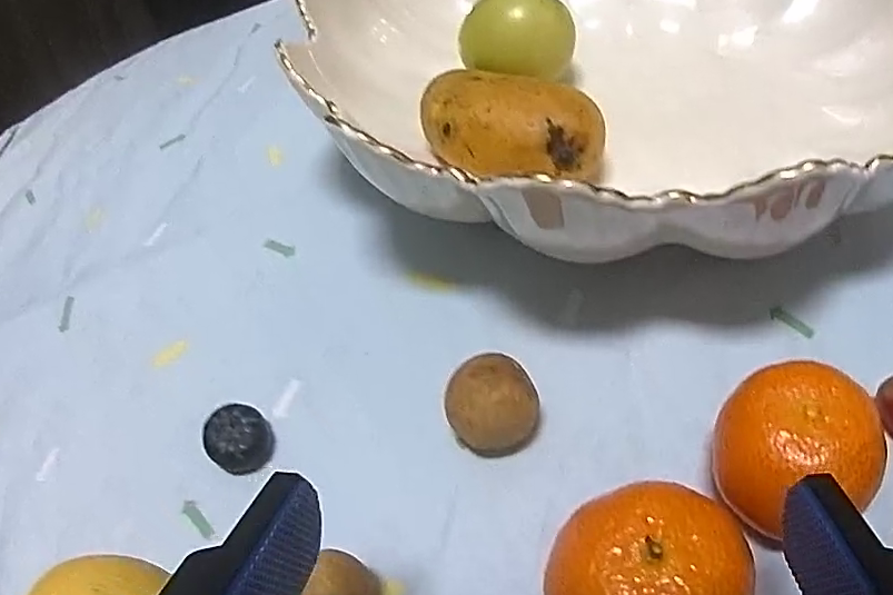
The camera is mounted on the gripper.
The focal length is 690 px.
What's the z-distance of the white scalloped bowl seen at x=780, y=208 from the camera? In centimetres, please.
Approximately 16 centimetres.

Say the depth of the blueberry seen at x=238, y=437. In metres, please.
Approximately 0.18 metres.

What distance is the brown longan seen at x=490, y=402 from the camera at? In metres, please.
Approximately 0.17 metres.

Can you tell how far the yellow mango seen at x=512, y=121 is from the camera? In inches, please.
Approximately 9 inches.

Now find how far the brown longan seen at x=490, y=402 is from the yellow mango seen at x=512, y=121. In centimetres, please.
Approximately 9 centimetres.

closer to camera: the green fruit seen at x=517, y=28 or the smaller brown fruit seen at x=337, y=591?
The smaller brown fruit.

